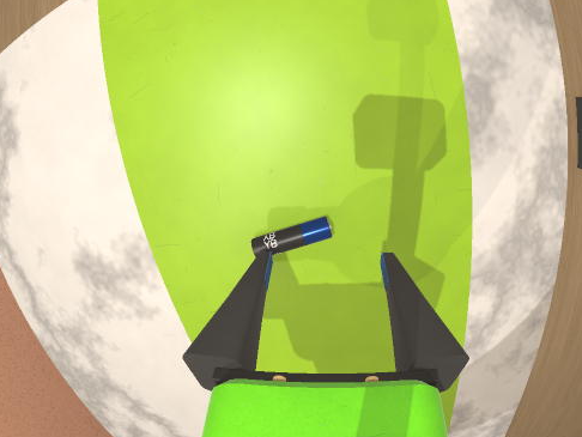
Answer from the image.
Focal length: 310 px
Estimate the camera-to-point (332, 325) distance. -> 0.225 meters
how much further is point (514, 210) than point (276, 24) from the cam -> 0.027 meters
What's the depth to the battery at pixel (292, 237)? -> 0.189 meters
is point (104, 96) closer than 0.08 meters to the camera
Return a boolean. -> False
